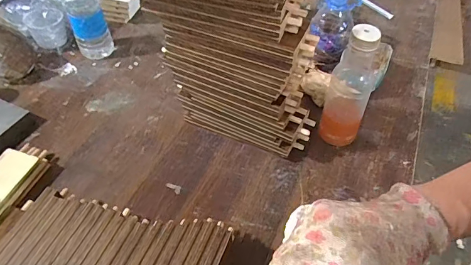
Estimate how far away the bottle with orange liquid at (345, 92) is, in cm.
58.2
